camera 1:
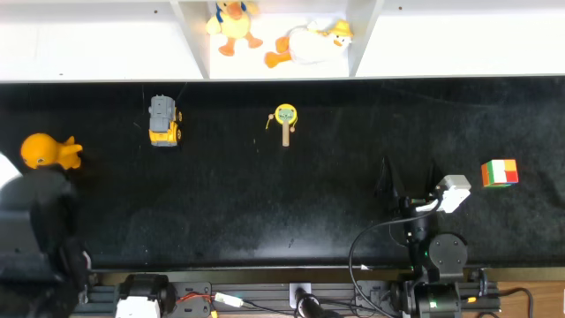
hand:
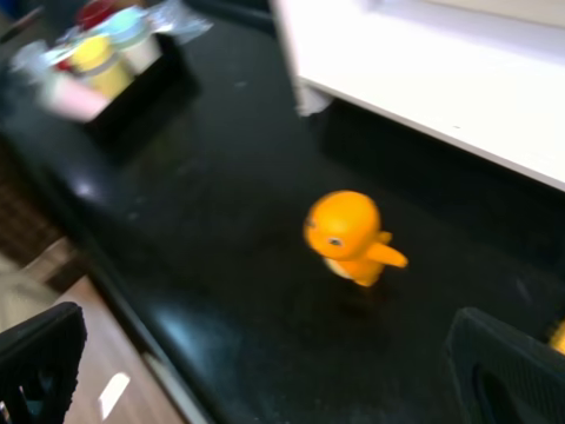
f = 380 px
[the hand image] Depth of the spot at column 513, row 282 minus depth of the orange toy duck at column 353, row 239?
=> 78 mm
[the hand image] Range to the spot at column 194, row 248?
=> 528 mm
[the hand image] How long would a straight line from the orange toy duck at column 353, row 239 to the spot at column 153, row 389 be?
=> 329 mm
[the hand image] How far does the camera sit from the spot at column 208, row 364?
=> 437 mm
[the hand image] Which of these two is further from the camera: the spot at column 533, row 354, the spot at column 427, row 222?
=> the spot at column 427, row 222
